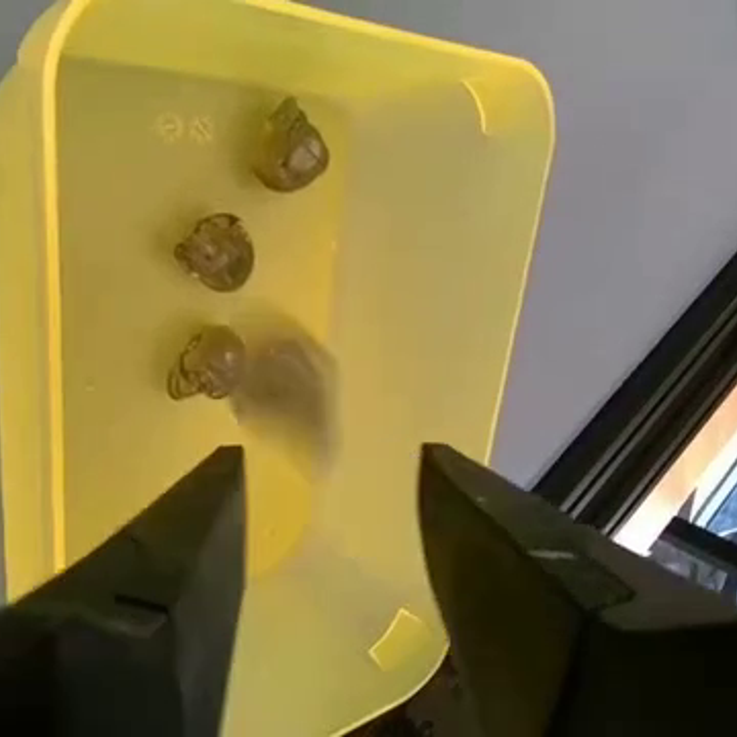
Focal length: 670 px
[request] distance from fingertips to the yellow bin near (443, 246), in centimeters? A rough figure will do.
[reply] 10 cm.
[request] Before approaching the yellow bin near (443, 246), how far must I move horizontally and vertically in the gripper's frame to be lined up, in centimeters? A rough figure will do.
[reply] 4 cm right, then 2 cm up.
